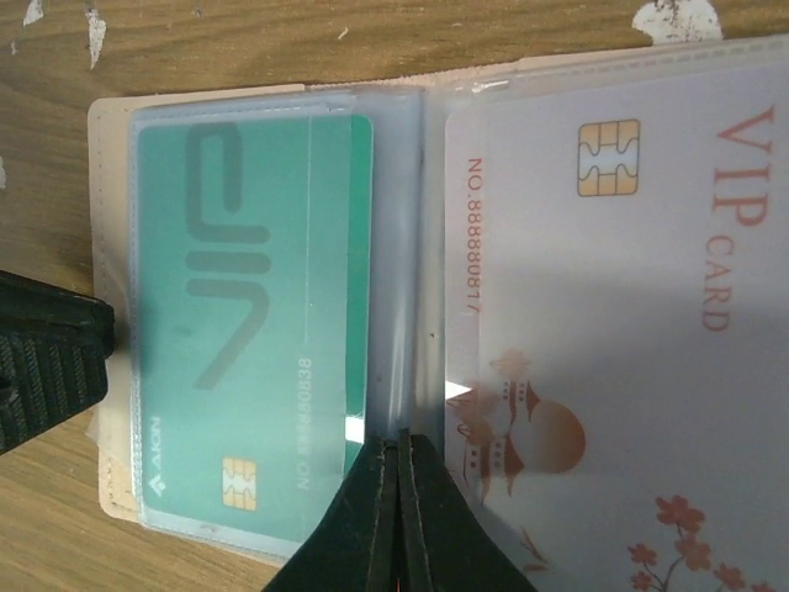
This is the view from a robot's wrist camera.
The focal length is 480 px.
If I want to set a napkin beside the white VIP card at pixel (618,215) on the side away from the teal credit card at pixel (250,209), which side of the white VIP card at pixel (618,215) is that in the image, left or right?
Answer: right
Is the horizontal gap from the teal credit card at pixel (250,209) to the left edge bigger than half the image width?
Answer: no
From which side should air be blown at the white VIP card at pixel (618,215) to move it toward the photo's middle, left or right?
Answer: right
